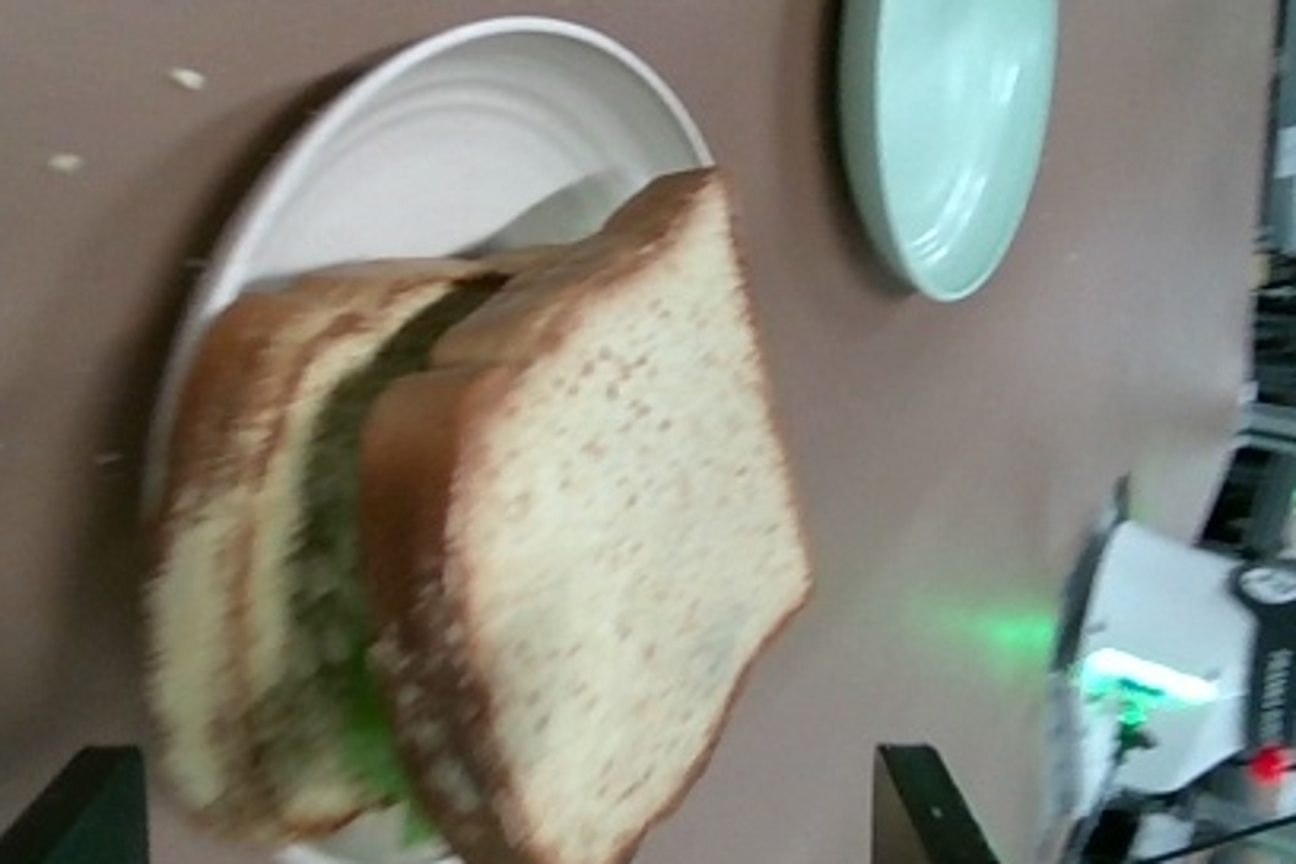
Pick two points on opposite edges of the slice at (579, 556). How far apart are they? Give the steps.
Physical size ≈ 11.2 cm
Edges: (518, 275), (641, 836)
Size in the image = √((641 - 518)² + (836 - 275)²) = 574 px
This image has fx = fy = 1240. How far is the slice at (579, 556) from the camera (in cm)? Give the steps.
Depth = focal length × physical size / size in the image = 1240 × 11.2 / 574 = 24.2 cm
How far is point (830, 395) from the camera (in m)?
0.494
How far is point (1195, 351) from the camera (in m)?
1.176
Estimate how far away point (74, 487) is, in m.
0.226
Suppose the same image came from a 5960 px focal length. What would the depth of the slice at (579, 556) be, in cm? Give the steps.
Depth = focal length × physical size / size in the image = 5960 × 11.2 / 574 = 116.3 cm
